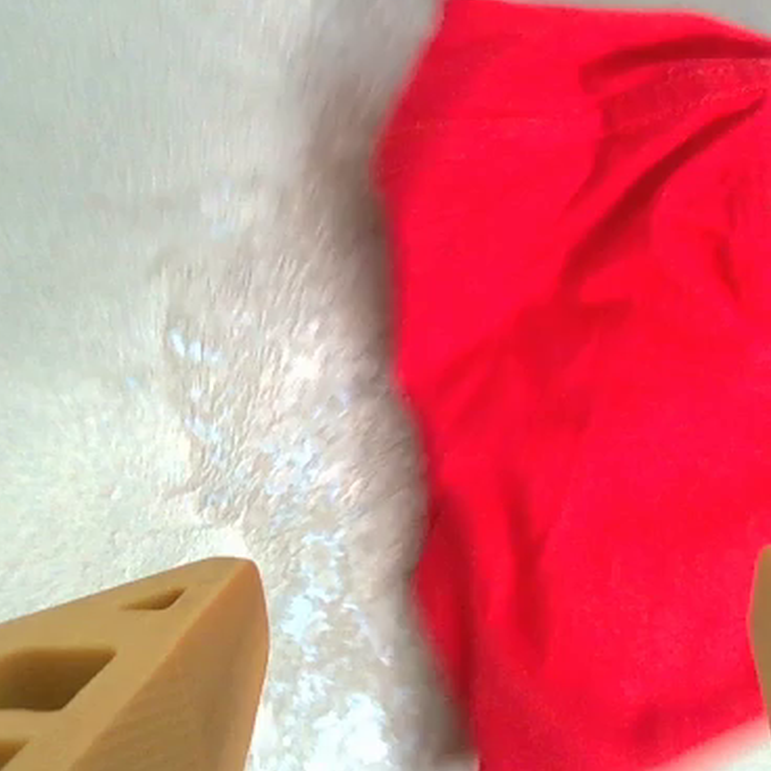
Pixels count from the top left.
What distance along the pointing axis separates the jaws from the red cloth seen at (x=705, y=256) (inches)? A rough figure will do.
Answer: 4 in
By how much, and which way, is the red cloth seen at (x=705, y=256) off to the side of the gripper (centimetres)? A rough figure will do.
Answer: right 5 cm
